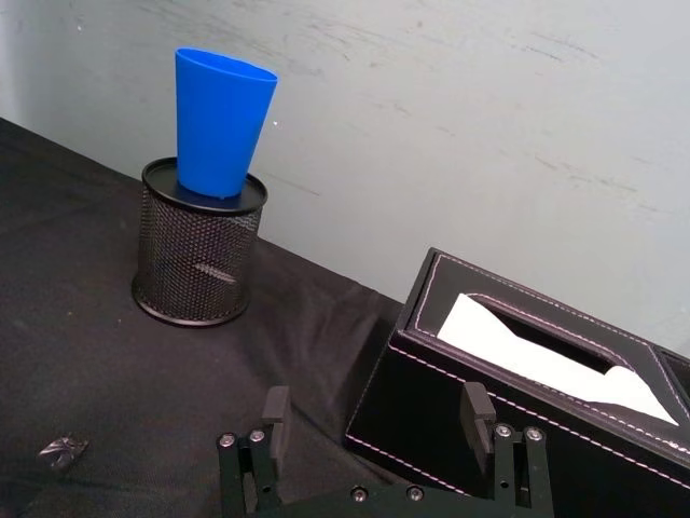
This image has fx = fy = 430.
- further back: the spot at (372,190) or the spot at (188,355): the spot at (372,190)
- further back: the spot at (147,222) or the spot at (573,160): the spot at (573,160)
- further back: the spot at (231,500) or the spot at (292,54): the spot at (292,54)
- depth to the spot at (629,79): 53.9 centimetres
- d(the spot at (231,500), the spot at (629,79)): 65.1 centimetres
